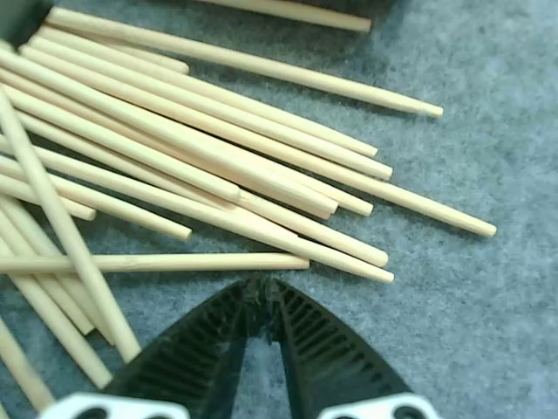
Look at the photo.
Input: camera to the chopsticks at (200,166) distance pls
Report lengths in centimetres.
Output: 13.6 centimetres
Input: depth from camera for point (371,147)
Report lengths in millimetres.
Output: 137 millimetres
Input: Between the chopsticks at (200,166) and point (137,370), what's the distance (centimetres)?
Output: 7.2 centimetres
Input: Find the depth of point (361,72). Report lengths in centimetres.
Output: 14.8 centimetres
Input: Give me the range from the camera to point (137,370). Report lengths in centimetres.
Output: 8.2 centimetres
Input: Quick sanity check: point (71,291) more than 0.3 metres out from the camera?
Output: no
